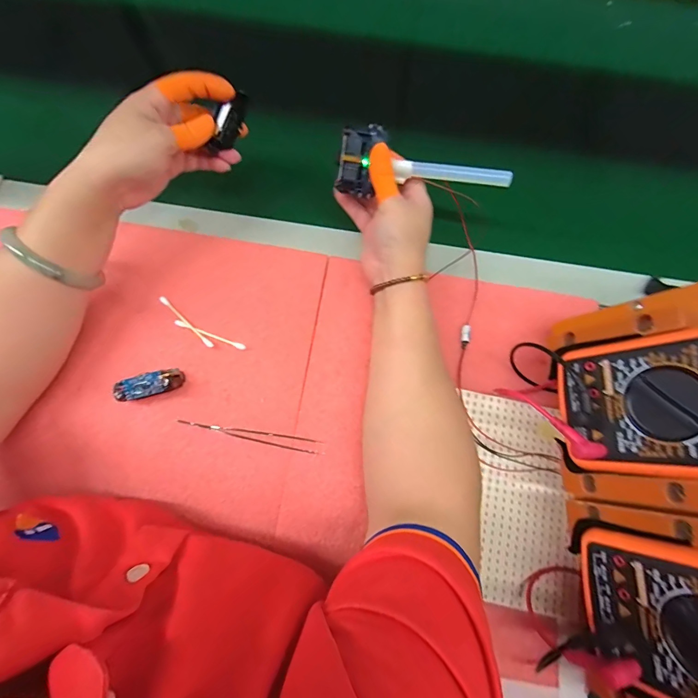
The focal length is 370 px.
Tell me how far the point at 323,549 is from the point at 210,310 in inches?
9.39

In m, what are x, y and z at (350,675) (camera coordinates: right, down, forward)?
(0.001, 0.135, 0.153)

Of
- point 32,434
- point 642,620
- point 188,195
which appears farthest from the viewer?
point 188,195

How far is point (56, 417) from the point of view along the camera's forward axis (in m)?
0.331

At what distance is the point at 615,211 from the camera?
1.476ft

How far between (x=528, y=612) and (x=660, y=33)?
2.195 feet

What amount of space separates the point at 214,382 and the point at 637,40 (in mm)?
649

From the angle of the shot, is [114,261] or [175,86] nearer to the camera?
[175,86]

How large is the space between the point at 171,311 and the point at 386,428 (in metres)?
0.230

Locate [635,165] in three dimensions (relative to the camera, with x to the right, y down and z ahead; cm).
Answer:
(34.0, -21.8, 43.7)

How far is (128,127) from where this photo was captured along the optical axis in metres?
0.277

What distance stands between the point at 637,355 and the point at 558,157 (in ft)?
1.071

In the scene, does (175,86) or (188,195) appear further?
(188,195)

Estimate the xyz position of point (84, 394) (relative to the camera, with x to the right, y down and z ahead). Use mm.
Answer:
(-242, 41, 336)

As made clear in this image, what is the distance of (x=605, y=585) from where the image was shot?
241 mm

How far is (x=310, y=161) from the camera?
45.1 centimetres

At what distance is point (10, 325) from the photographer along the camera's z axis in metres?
0.287

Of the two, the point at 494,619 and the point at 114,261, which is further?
the point at 114,261

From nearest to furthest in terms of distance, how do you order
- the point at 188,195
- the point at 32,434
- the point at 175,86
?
the point at 175,86, the point at 32,434, the point at 188,195

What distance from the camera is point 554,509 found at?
1.050 ft

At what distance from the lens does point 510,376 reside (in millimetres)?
344

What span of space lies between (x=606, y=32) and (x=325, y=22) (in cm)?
35.1

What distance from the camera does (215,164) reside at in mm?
337
